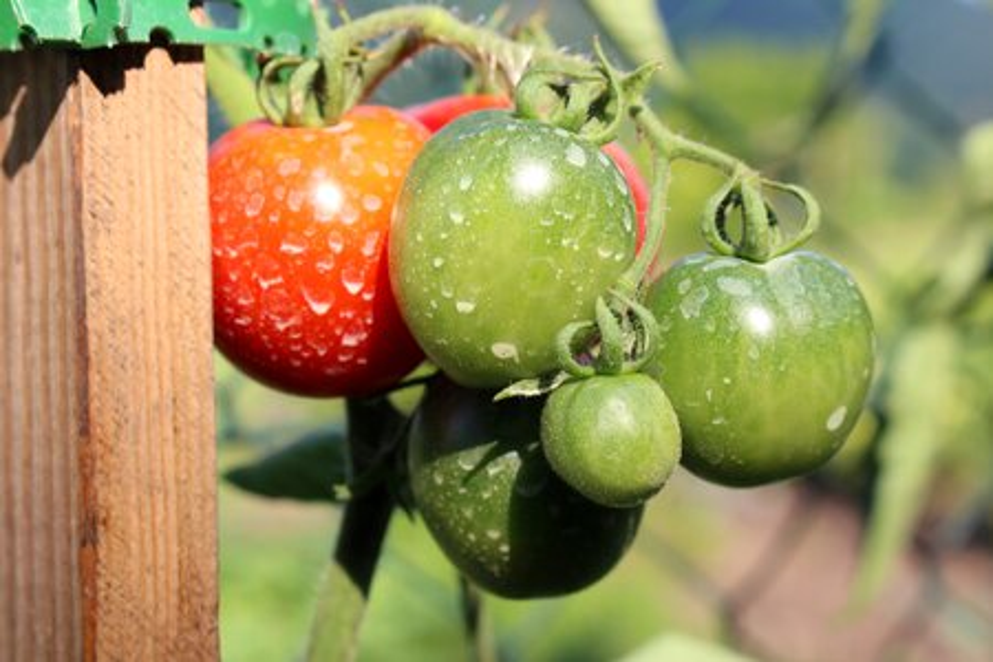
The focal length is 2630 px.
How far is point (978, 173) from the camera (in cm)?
102.3
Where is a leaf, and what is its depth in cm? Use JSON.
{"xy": [908, 449], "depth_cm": 101.4}
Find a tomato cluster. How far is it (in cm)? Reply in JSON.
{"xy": [502, 310], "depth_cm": 55.9}
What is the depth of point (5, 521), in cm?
56.3
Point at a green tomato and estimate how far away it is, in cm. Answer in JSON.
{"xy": [506, 243], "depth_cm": 55.7}
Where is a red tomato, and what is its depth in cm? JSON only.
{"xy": [312, 252], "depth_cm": 60.0}
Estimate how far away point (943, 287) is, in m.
1.105
